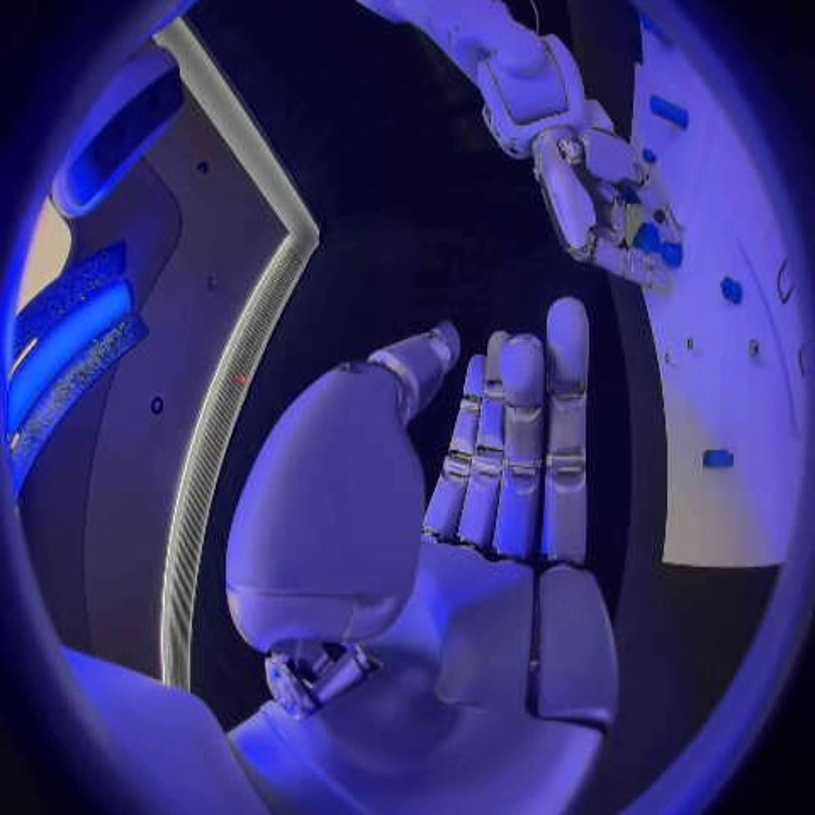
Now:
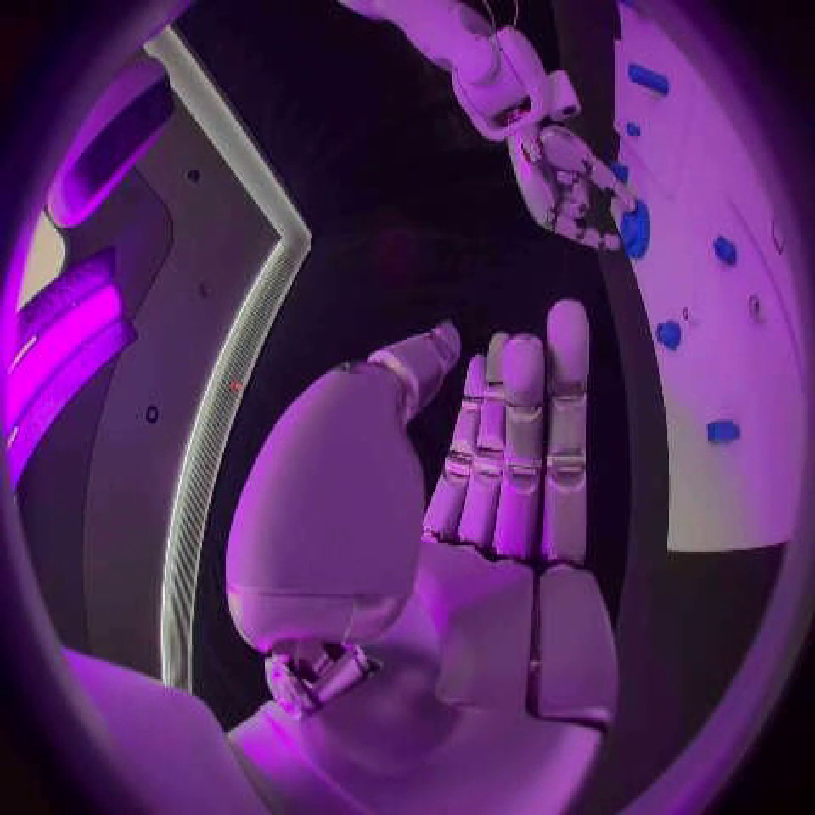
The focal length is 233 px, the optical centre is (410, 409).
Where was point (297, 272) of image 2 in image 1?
[304, 268]
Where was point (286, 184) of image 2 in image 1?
[294, 180]
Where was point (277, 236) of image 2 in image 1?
[285, 232]
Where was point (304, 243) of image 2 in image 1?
[312, 239]
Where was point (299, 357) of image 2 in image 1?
[305, 354]
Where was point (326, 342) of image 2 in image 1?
[333, 340]
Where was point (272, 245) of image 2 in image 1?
[280, 240]
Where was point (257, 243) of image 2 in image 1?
[265, 238]
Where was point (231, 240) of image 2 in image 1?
[238, 234]
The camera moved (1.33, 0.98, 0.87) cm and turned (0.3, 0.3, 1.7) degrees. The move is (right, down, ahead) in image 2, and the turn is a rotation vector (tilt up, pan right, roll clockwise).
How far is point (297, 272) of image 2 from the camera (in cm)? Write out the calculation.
Match in image 1: (304, 268)
Lens distortion: too large to triangulate
Estimated depth ≈ 130.5 cm
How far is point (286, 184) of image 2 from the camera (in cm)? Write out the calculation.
Match in image 1: (294, 180)
Lens distortion: too large to triangulate
Estimated depth ≈ 115.4 cm
